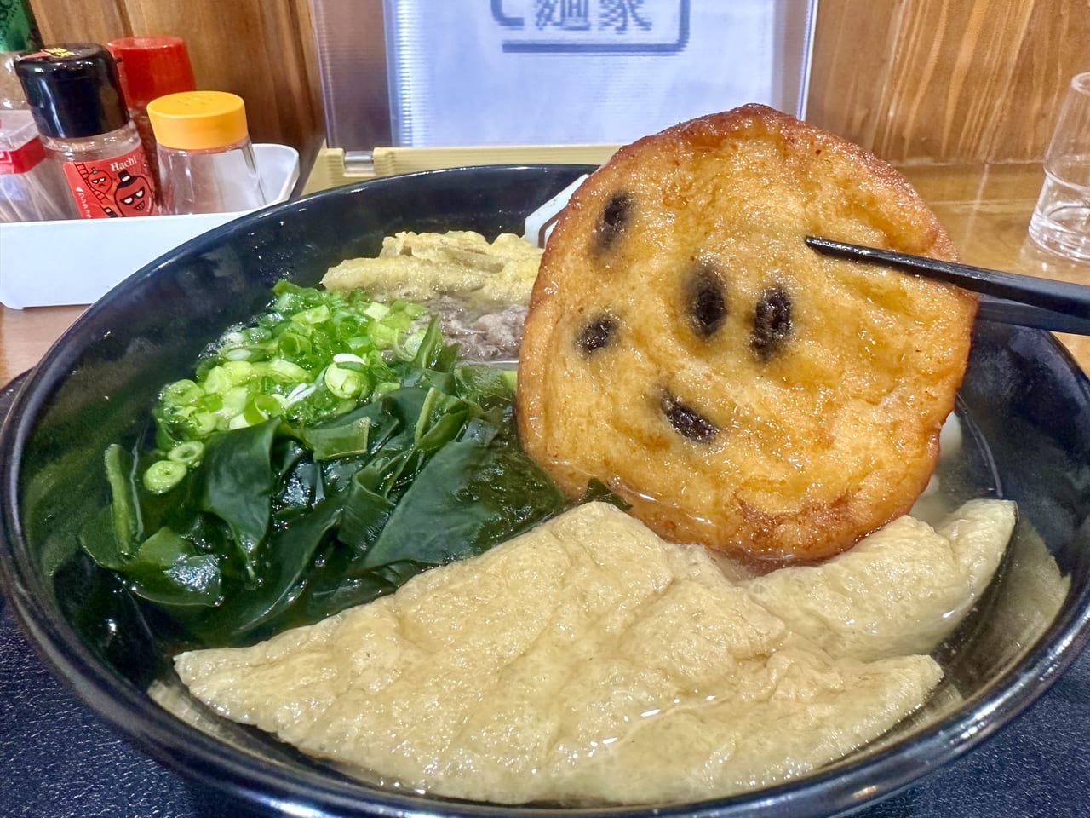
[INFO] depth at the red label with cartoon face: 0.401 m
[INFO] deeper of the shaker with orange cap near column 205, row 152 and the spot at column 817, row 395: the shaker with orange cap near column 205, row 152
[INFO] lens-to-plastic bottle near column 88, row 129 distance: 0.385 m
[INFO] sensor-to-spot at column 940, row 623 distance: 0.254 m
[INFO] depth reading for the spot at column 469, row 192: 0.406 m
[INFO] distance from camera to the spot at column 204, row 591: 0.270 m
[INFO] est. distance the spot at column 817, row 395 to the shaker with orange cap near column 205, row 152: 0.258 m
